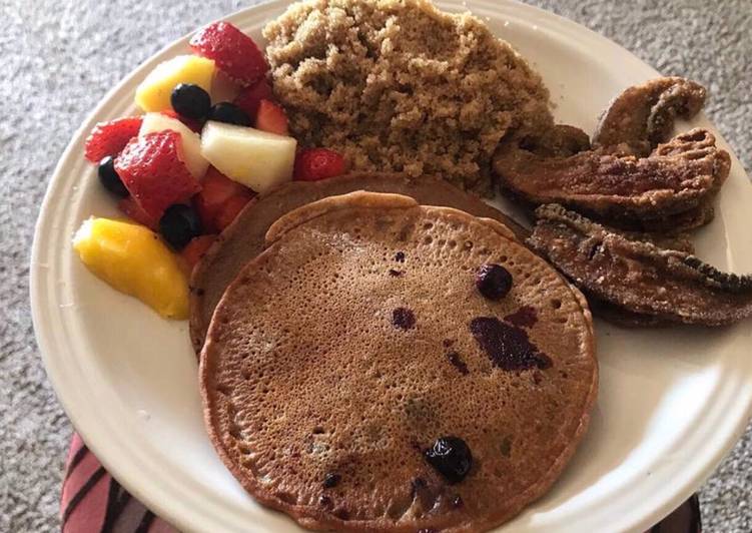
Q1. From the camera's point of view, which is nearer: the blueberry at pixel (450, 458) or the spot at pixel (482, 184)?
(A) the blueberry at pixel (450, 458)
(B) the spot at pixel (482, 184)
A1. A

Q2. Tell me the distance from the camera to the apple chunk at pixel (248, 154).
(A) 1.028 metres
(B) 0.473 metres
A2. B

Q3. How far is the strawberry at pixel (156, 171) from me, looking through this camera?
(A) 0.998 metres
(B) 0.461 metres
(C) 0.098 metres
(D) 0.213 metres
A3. B

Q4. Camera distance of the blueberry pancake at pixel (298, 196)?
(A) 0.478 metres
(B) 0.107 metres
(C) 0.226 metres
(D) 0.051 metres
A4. A

